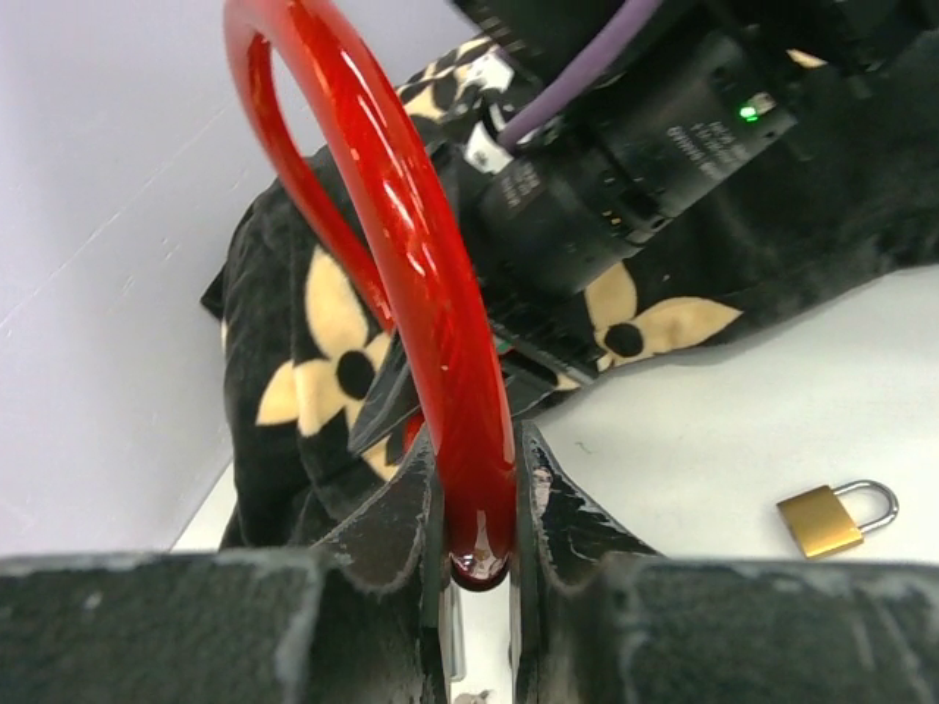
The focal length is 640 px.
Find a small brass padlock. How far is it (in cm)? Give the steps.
Location: (823, 527)
Endpoints: (792, 533), (893, 495)
Size in pixels = sqrt((893 - 792)^2 + (533 - 495)^2) = 108 px
Physical size ≈ 6.0 cm
Distance = focal length * physical size / size in pixels = 640 * 6.0 / 108 = 35.6 cm
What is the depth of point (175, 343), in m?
0.66
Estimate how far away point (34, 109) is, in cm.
55.2
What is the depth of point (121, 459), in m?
0.61
